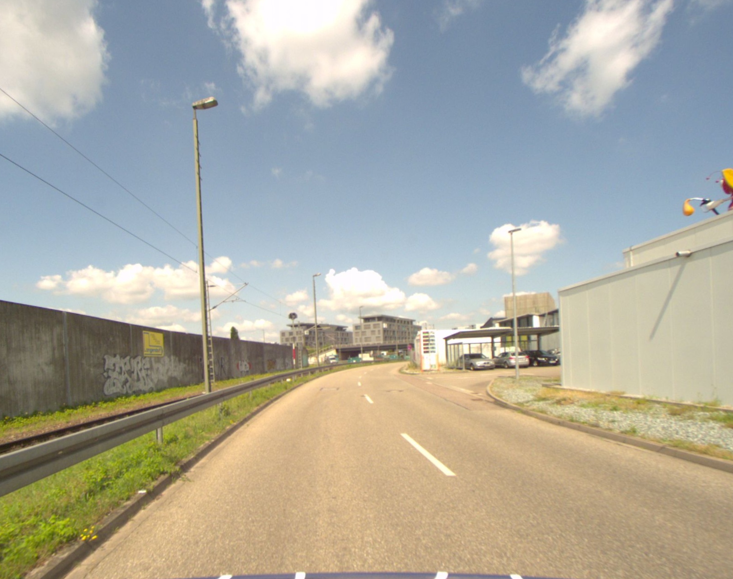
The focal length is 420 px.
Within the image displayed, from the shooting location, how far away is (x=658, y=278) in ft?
36.1

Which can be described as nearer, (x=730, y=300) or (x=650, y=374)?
(x=730, y=300)

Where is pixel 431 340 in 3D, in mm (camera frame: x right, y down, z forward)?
(4932, 4365, 35526)

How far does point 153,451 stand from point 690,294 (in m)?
11.2

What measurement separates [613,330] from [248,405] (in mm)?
10190

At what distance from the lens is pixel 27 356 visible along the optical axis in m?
13.0

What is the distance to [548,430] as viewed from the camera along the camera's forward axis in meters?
9.71

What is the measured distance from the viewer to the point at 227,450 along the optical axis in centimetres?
710

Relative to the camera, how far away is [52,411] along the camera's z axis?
45.2ft

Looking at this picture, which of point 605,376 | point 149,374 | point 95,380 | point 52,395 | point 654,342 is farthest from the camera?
point 149,374

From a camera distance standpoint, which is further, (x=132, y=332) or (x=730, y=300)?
(x=132, y=332)

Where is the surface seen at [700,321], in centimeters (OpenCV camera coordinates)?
(664, 77, 978)

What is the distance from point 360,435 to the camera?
8.85 meters

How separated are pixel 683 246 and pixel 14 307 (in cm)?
2052

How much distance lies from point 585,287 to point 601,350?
76.2 inches

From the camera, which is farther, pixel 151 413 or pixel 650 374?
pixel 151 413

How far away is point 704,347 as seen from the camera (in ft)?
31.6

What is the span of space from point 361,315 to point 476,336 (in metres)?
34.1

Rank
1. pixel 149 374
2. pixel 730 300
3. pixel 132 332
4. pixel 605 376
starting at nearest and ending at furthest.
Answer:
pixel 730 300
pixel 605 376
pixel 132 332
pixel 149 374

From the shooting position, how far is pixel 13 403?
1197cm

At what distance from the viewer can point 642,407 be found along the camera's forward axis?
33.7 ft

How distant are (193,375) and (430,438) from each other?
25718 millimetres

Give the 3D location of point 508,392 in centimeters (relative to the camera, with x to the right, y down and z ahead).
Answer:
(516, 395, 1640)
